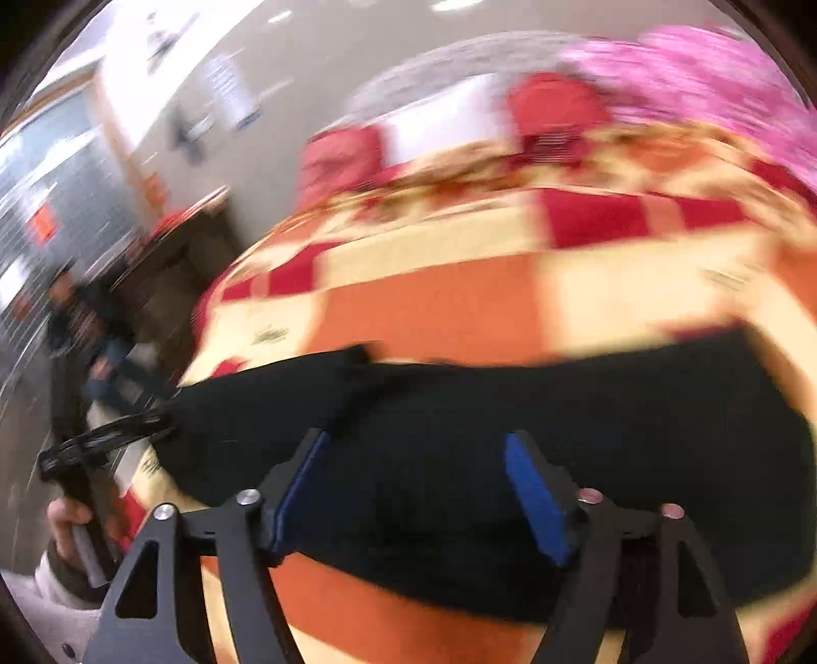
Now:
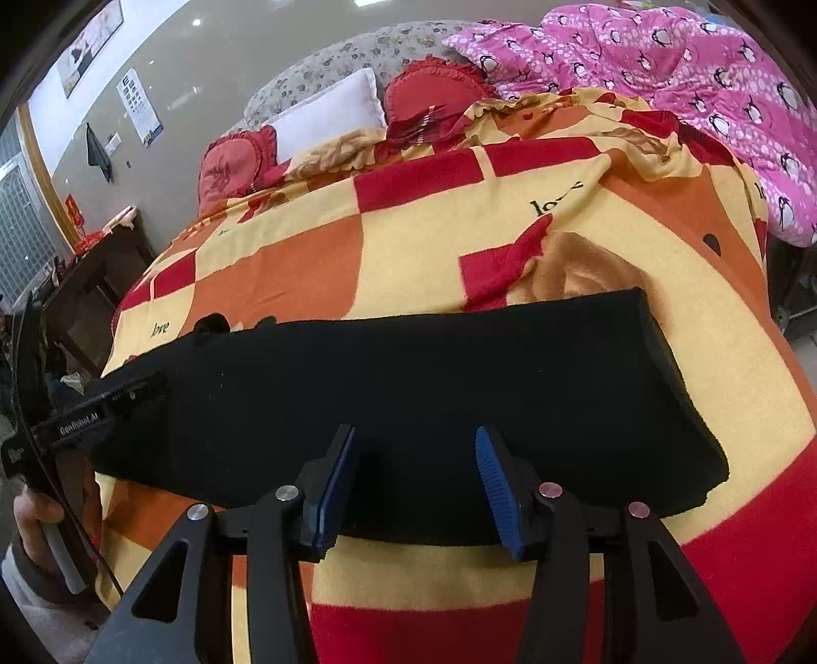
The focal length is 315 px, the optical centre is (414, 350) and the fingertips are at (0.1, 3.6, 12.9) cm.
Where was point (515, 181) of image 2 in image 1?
[696, 242]
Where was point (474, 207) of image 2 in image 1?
[656, 266]
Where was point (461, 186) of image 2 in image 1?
[637, 239]
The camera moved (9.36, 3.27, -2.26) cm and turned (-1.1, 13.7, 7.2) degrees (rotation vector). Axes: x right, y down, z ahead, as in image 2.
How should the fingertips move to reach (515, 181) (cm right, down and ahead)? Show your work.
Same point in image 1: (696, 242)
Lens distortion: too large to triangulate
Estimated depth ≈ 25.7 cm
Right of the camera ≈ 9.6 cm
Down from the camera ≈ -16.2 cm
Offset = (right, down, depth) - fingertips = (9.6, -16.2, 25.7) - (0.1, 3.6, 12.9) = (9.5, -19.8, 12.8) cm
Is that point where the fingertips would close? no
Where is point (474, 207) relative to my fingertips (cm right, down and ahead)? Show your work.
Same point in image 1: (656, 266)
Lens distortion: too large to triangulate
Estimated depth ≈ 25.9 cm
Right of the camera ≈ 5.4 cm
Down from the camera ≈ -12.9 cm
Offset = (right, down, depth) - fingertips = (5.4, -12.9, 25.9) - (0.1, 3.6, 12.9) = (5.3, -16.5, 13.0) cm
Is that point where the fingertips would close? no
